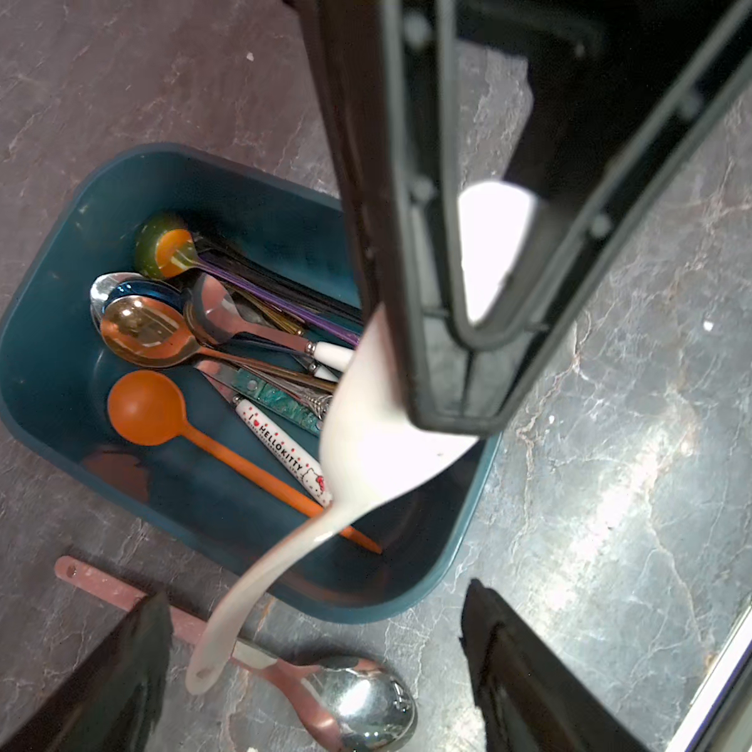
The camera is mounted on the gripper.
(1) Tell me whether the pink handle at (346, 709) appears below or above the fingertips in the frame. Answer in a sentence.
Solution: In the frame, the pink handle at (346, 709) is below the fingertips.
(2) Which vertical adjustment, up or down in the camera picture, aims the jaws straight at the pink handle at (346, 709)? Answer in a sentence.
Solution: In the gripper's camera frame, the direction toward the pink handle at (346, 709) is down.
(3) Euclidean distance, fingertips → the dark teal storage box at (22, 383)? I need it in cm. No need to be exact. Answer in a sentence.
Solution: The separation between the fingertips and the dark teal storage box at (22, 383) measures 20 cm.
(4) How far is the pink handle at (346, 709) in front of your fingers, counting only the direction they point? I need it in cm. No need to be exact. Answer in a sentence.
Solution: Moving straight along its axis, the tool tip reaches the level of the pink handle at (346, 709) after 5 cm.
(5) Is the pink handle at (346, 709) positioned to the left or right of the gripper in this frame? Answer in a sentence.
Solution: To bring the tool in line with the pink handle at (346, 709), nudge it right.
